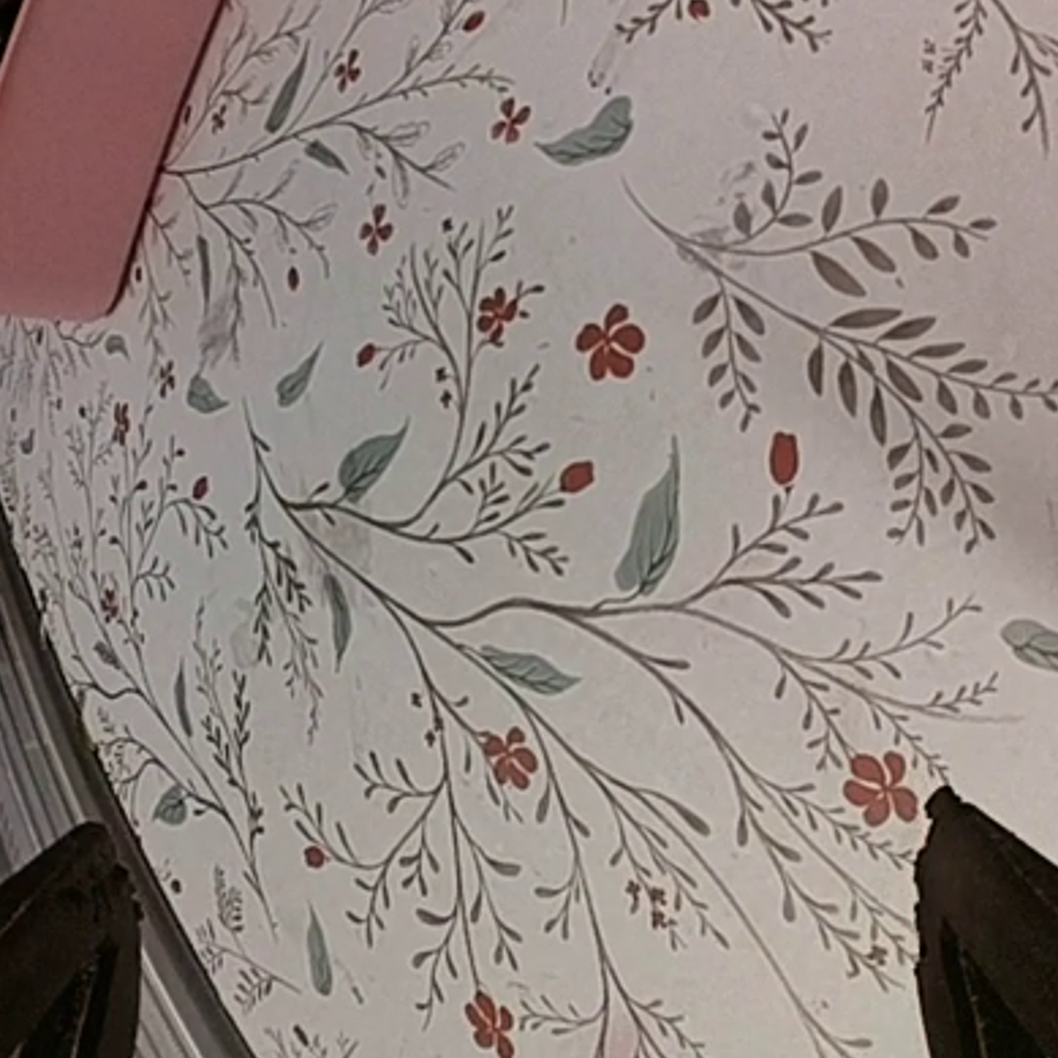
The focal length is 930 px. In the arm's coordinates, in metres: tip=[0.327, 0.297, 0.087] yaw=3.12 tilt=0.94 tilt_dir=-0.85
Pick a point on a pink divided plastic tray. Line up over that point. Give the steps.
Pink divided plastic tray: at (23, 194)
Where the gripper would land: (830, 756)
Gap right in the picture ≈ -0.278 m
Gap up in the picture ≈ 0.182 m
Picture right, in the arm's axes = (cos(yaw), sin(yaw)) = (cos(3.12), sin(3.12)) = (-1.000, 0.022)
Picture up, in the arm's axes = (-sin(yaw), cos(yaw)) = (-0.022, -1.000)
Move = gap right × picture right + gap up × picture up = -0.278 × (-1.000, 0.022) + 0.182 × (-0.022, -1.000) = (0.274, -0.188) m
Target = tip + move = (0.327, 0.297) + (0.274, -0.188) = (0.601, 0.109) m
Length of the move = √(0.274² + (-0.188)²) = 0.332 m
Already lined up (within 0.02 m)? 0.332 ≥ 0.02, so no
